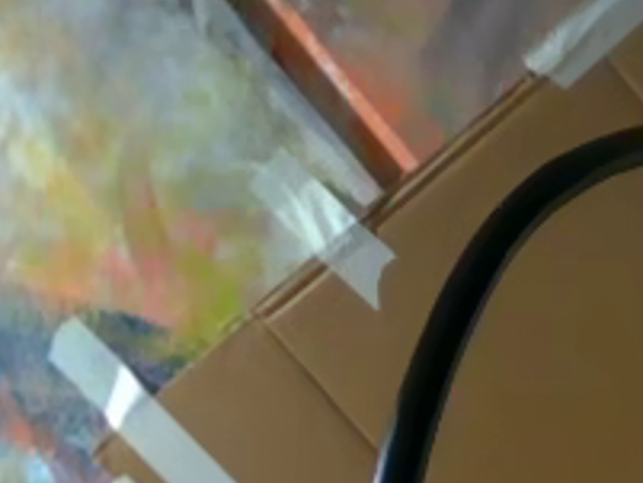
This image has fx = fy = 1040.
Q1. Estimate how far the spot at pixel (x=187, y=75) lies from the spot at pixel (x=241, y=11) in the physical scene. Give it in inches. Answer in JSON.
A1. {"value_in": 2.9}

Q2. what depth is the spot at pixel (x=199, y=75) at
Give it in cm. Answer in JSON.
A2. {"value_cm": 93.6}

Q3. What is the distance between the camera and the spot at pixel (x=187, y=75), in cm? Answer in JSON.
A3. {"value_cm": 93.7}

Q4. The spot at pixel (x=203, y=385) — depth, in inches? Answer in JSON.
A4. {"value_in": 37.6}

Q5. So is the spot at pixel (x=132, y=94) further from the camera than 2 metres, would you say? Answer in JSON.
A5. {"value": false}

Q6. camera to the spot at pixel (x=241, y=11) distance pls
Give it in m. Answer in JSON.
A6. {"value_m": 0.928}

